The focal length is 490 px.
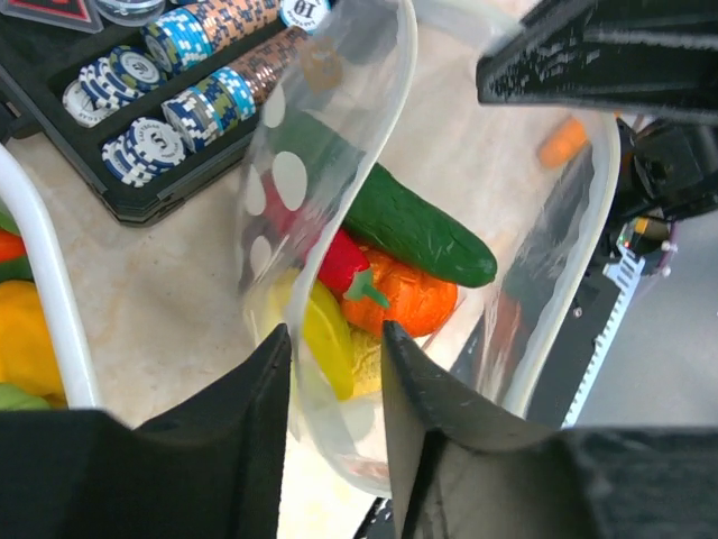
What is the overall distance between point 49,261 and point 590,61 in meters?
0.228

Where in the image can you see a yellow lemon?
(327, 331)

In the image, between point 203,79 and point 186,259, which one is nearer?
point 203,79

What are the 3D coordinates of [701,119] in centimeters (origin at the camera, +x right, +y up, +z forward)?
(11.2, 4.9, 16.2)

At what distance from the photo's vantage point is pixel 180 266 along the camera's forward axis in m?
0.365

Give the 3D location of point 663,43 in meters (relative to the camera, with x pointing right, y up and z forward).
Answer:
(0.093, 0.069, 0.151)

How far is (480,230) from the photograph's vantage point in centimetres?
46.8

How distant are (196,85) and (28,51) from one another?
0.372 ft

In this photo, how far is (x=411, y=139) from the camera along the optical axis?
0.460 meters

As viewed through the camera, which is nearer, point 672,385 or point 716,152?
point 716,152

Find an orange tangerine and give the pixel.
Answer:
(413, 301)

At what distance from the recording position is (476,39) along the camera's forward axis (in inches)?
6.86

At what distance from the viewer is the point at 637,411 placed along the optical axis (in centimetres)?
48.7

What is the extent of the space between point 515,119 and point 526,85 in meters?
0.369

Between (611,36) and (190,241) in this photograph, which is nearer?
(611,36)

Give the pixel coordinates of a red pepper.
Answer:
[340,262]

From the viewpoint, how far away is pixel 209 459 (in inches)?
1.75

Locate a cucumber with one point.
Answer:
(412,230)

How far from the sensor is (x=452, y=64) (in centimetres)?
49.2

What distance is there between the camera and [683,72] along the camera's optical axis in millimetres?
157

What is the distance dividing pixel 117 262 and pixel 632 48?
335 millimetres
